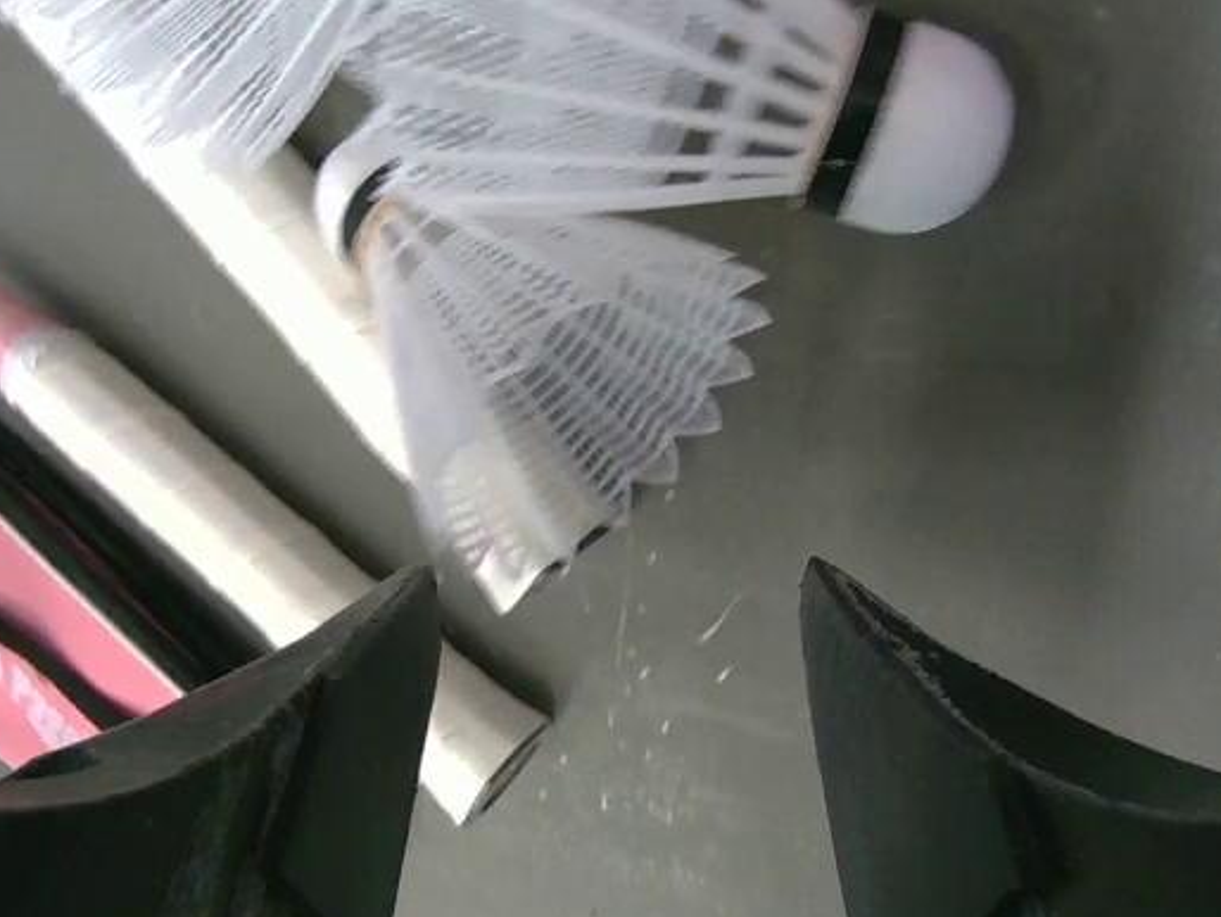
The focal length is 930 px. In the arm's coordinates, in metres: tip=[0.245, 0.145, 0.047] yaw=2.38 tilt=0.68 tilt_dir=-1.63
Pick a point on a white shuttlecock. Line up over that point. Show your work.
White shuttlecock: pixel (195, 10)
Spot straight below the gripper: (708, 508)
Gap right in the image: about -0.074 m
Gap up in the image: about 0.085 m
Image right, in the arm's axes = (cos(yaw), sin(yaw)) = (cos(2.38), sin(2.38)) = (-0.724, 0.690)
Image up, in the arm's axes = (-sin(yaw), cos(yaw)) = (-0.690, -0.724)
Move = gap right * image right + gap up * image up = -0.074 * (-0.724, 0.690) + 0.085 * (-0.690, -0.724) = (-0.005, -0.113) m
Goal = tip + move = (0.245, 0.145) + (-0.005, -0.113) = (0.240, 0.032) m
Distance to move = sqrt((-0.005)^2 + (-0.113)^2) = 0.113 m
Lined up before the move (within 0.02 m)? 0.113 >= 0.02, so no
